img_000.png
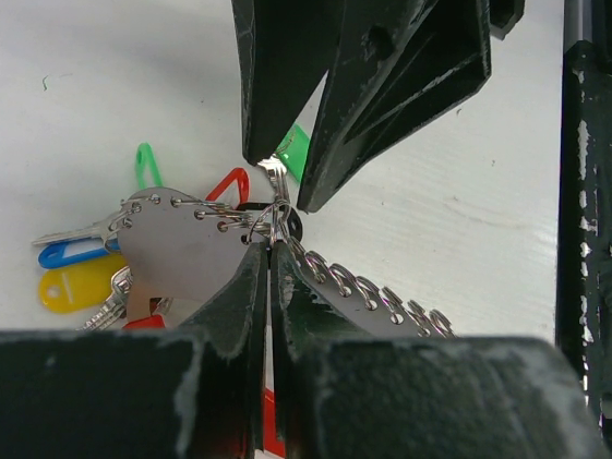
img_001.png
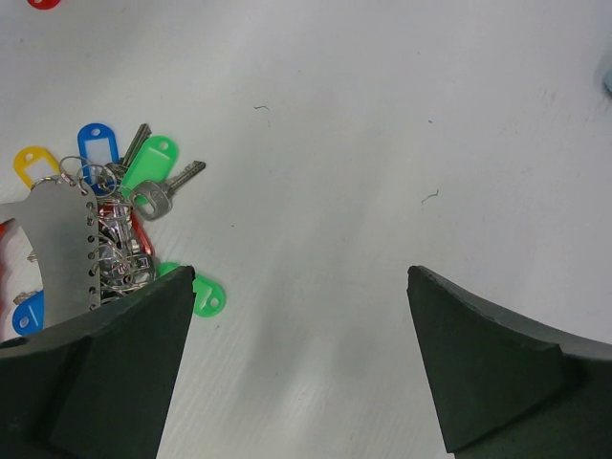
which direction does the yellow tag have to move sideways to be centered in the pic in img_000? right
